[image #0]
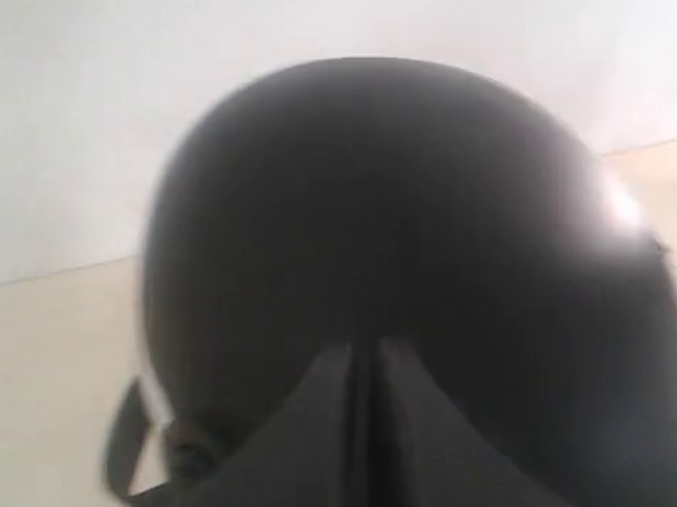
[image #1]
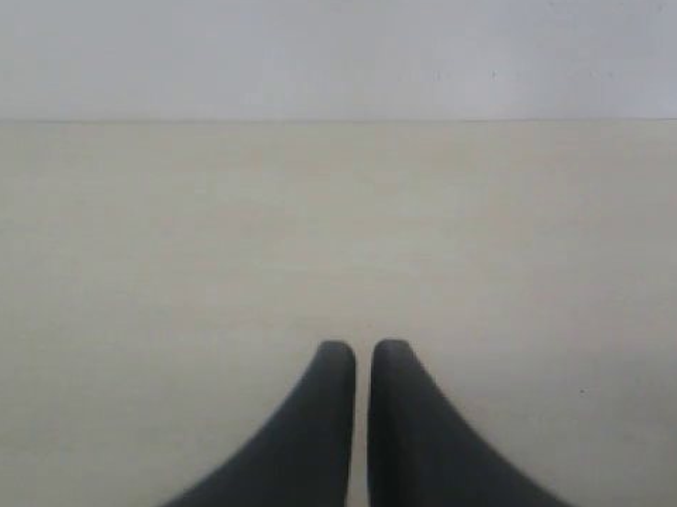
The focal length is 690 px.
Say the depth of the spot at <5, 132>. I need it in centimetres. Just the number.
67.6
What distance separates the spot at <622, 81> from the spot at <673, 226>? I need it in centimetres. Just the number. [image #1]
20.6
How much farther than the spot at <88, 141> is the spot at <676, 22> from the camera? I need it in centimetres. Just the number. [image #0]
38.5
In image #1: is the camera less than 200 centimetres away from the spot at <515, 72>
Yes
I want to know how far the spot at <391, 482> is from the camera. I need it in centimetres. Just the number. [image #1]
8.0
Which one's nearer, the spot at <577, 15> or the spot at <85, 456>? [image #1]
spot at <85, 456>
